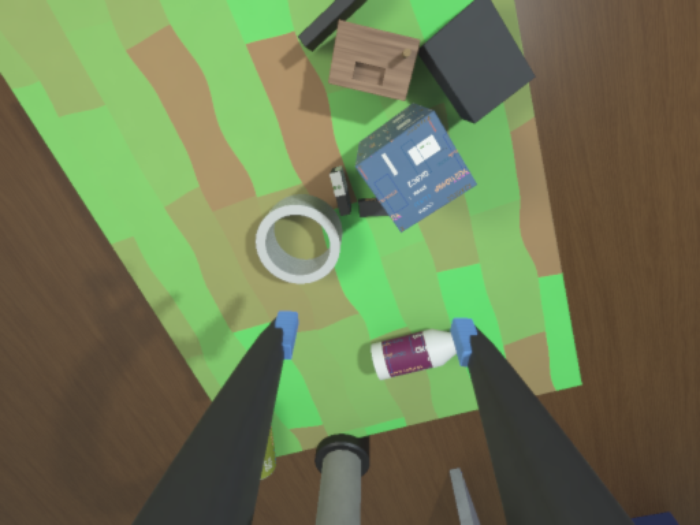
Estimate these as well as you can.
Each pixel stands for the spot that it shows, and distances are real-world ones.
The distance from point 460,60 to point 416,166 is 13 cm.
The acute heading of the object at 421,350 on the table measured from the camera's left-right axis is 19°.
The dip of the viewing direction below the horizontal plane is 66°.
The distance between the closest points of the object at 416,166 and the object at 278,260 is 7 cm.
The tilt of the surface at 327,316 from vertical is 90°.
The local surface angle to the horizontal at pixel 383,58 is 1°.
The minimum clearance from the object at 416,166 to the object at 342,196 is 3 cm.
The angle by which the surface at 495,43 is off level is 0°.
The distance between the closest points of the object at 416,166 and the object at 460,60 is 3 cm.
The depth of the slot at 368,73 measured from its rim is 1 cm.
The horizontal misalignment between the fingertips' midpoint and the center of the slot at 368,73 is 10 cm.
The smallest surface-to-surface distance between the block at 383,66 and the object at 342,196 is 8 cm.
